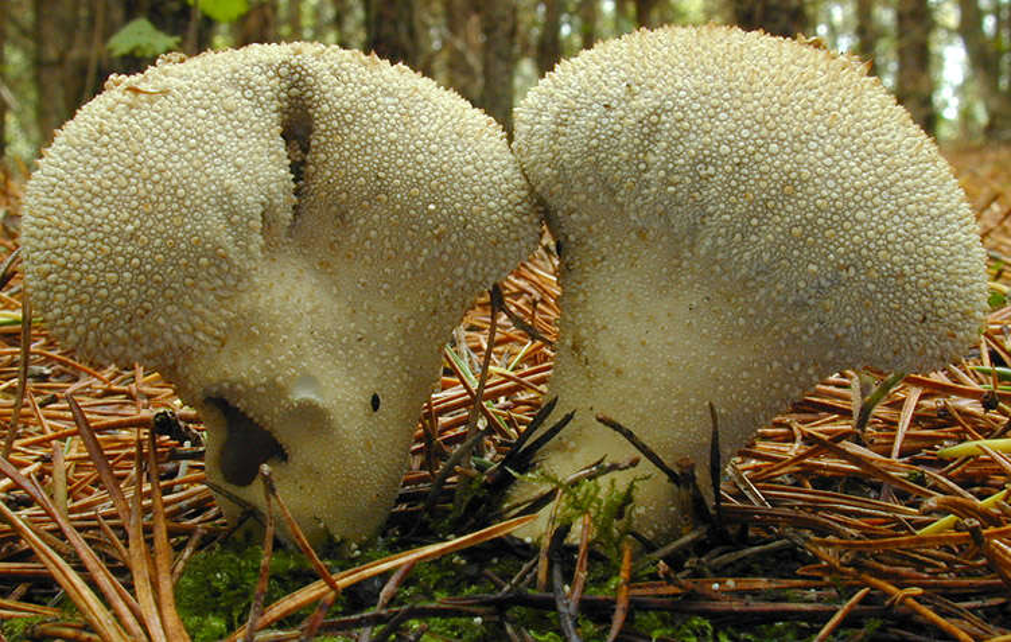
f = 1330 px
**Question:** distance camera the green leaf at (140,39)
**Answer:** 543 mm

